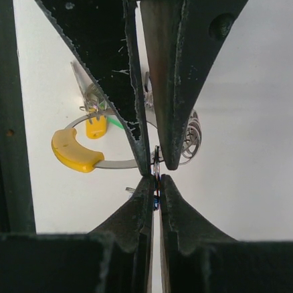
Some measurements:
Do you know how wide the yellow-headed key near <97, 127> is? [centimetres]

approximately 2.3 cm

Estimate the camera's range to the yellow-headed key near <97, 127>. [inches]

approximately 12.5 in

